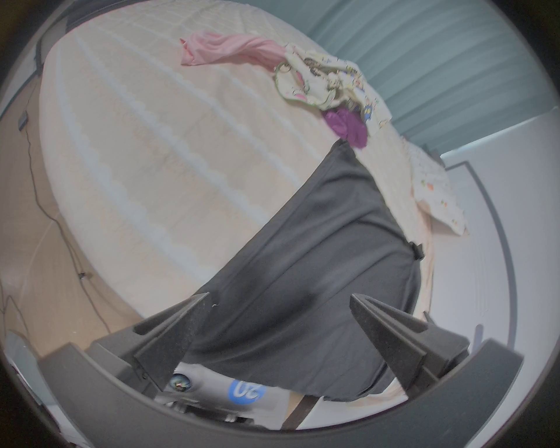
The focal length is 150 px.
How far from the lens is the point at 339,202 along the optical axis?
23.0 centimetres

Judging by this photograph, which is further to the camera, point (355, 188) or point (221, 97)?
point (355, 188)

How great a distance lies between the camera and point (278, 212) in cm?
17.4

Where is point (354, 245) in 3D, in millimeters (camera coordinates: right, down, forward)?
(124, 35, 232)

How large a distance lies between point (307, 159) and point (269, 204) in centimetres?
10.7

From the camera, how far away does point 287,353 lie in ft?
0.451

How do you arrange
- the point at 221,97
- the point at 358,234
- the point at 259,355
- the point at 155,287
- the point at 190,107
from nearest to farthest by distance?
the point at 155,287
the point at 259,355
the point at 190,107
the point at 221,97
the point at 358,234

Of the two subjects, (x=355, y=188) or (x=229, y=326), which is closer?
(x=229, y=326)

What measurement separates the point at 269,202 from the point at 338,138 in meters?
0.248

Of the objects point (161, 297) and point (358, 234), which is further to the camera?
point (358, 234)

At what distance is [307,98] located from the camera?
0.245 meters

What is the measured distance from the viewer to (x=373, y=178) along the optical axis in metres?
0.310

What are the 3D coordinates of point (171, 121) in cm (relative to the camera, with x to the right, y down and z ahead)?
(-12.4, -11.6, 12.8)

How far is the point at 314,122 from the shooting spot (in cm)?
25.9

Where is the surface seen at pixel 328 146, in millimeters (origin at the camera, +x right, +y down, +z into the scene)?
(94, -148, 262)

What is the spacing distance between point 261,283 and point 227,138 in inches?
6.62

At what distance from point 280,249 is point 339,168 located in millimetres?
188

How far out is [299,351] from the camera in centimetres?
14.5

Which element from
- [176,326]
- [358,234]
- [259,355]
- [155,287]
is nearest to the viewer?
[176,326]

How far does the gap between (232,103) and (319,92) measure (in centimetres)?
18.1

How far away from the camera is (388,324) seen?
52mm

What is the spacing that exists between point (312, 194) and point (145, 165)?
20.1 centimetres

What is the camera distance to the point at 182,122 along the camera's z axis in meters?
0.136
